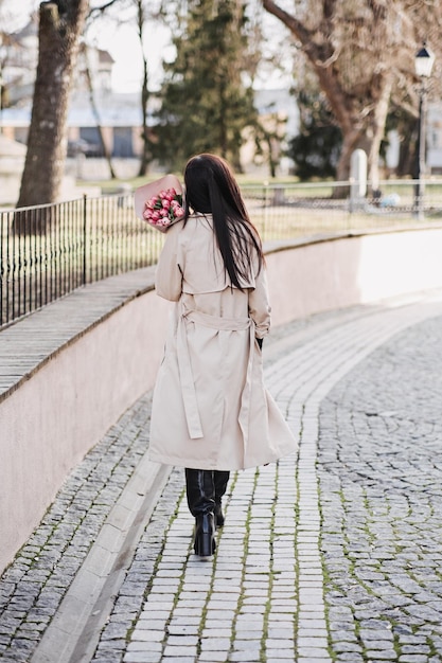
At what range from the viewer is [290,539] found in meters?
6.23

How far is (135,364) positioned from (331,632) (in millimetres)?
5279

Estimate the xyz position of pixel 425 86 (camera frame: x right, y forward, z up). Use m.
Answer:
(4.42, 26.83, 5.31)

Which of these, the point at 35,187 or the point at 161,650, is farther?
the point at 35,187

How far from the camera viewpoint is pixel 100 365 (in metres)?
8.47

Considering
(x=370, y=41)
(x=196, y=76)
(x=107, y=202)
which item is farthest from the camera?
(x=196, y=76)

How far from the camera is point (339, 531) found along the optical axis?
6359mm

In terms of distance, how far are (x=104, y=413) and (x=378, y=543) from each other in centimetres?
301

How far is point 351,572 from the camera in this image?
5641 mm

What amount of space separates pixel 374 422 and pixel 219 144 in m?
37.5

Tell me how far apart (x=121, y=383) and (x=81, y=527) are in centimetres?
295

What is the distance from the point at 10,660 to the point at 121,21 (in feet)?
58.3

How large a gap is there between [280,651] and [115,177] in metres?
49.5

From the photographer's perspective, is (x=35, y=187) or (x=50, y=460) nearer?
(x=50, y=460)

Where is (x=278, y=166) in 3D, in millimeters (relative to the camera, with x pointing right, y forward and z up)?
(2439, 52875, 7025)

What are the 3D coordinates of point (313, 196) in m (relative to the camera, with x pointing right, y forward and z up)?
(1.37, 18.44, 2.01)

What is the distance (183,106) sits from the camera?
151 feet

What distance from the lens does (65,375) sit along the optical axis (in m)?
7.26

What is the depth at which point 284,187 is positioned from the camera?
17031 millimetres

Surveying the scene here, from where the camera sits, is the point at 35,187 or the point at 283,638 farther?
the point at 35,187

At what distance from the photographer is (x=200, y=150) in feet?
155

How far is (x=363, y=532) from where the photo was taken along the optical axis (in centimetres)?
632

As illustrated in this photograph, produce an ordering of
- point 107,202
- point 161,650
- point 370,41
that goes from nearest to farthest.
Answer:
point 161,650
point 107,202
point 370,41
